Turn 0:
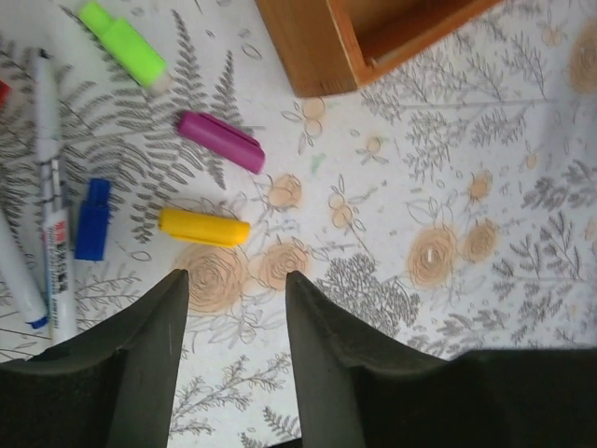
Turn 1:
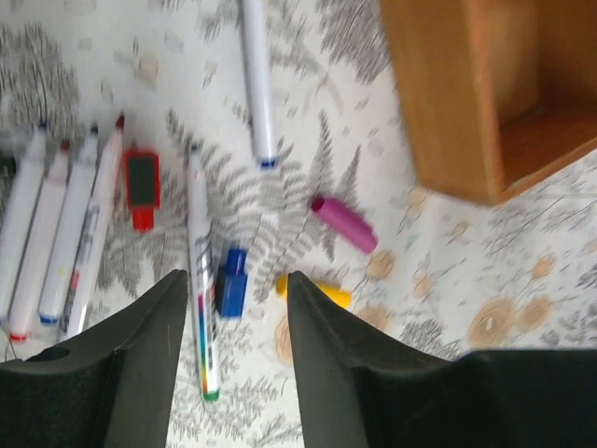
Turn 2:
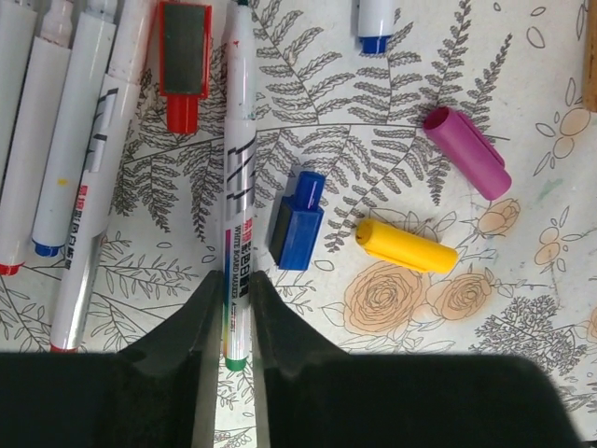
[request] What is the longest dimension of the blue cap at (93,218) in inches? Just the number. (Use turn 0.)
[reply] 1.3
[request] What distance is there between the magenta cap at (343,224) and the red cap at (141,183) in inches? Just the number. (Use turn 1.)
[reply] 4.0
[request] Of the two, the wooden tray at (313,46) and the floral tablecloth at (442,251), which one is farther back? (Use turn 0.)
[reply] floral tablecloth
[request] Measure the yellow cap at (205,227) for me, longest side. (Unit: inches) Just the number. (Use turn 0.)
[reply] 1.7
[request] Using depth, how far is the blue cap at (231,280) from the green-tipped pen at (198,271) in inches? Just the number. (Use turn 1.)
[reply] 0.6
